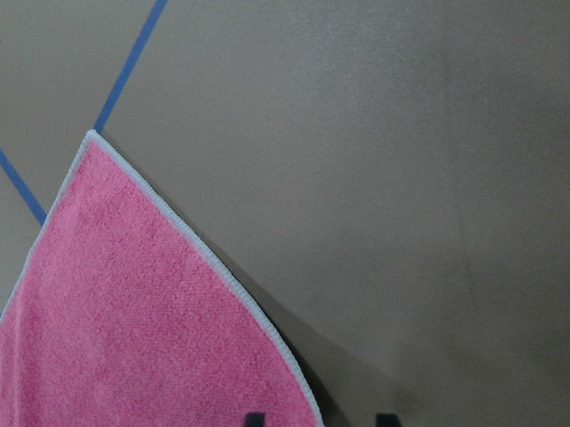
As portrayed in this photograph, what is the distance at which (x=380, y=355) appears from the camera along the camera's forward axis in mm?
167

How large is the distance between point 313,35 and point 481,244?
124mm

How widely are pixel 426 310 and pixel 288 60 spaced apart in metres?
0.135

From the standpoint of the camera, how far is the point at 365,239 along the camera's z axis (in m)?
0.176

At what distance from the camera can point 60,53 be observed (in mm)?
320

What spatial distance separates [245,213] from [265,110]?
0.053 m

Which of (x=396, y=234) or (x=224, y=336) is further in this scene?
(x=224, y=336)

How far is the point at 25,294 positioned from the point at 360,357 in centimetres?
25.9

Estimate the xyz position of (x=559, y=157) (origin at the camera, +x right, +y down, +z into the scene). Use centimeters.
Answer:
(9.6, -1.9, 14.3)

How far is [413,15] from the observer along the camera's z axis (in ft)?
0.574

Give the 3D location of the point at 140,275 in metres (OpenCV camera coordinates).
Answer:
(-0.085, 0.037, 0.241)

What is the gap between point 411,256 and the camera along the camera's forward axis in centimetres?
16.5

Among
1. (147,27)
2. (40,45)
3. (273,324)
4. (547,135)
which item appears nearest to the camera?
(547,135)

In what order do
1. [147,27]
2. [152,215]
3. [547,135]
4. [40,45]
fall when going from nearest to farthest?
[547,135]
[152,215]
[147,27]
[40,45]

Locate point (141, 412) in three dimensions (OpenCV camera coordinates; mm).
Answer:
(-80, 111, 227)

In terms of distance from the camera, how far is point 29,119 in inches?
13.14

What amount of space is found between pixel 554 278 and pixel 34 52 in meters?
0.395

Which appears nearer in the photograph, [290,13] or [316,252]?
[316,252]

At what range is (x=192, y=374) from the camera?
0.210 m

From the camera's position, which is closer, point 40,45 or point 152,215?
point 152,215

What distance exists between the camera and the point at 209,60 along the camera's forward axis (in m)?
0.234

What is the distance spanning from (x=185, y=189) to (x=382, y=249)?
0.391ft

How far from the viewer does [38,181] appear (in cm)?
31.7
